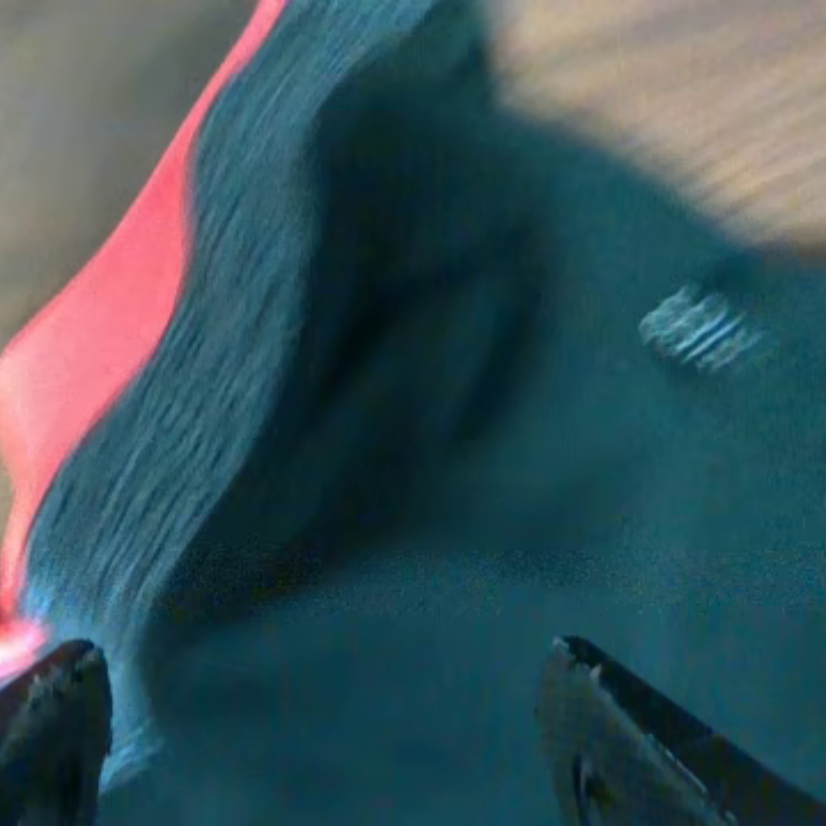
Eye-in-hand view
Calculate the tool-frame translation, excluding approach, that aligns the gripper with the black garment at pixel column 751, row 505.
right by 10.7 cm; down by 3.0 cm

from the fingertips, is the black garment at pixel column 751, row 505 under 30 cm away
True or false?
true

